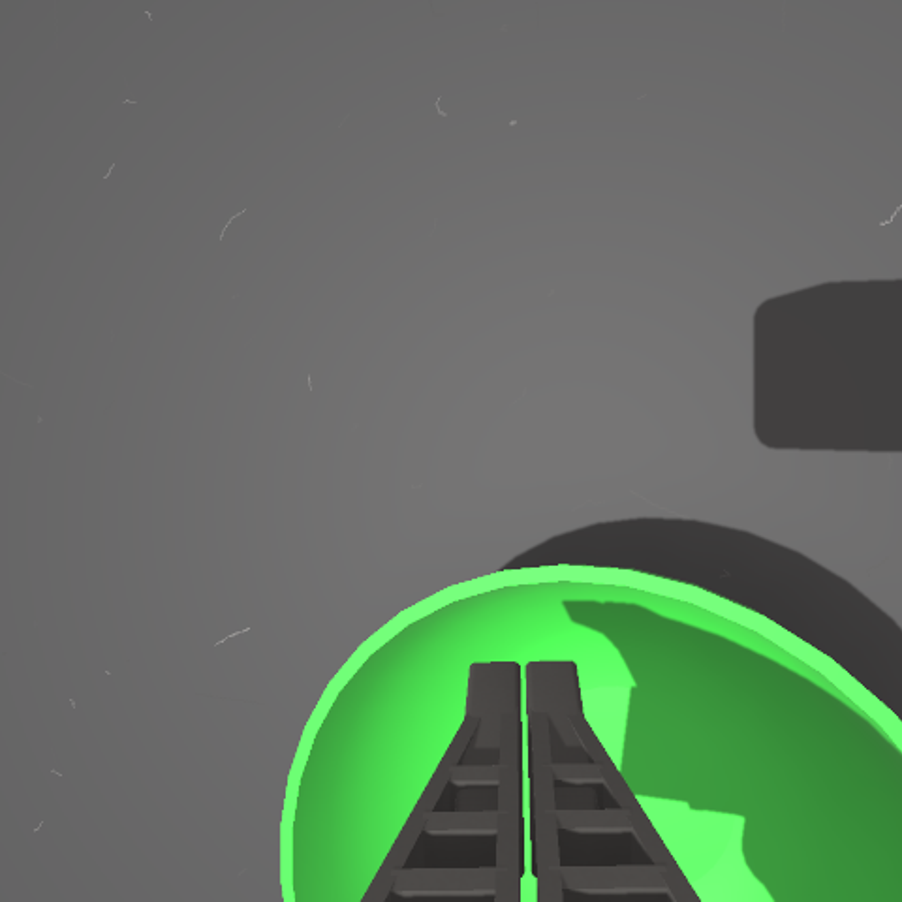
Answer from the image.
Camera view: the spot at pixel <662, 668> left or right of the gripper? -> I'm going with right.
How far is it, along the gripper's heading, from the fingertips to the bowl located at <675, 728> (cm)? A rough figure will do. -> Approx. 4 cm.
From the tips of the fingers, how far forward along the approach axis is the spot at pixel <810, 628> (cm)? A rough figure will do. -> It's 4 cm.
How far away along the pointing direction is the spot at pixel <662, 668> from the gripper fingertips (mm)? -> 41 mm or so.
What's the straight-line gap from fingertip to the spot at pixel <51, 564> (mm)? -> My estimate: 212 mm.
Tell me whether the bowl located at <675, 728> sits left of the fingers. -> no
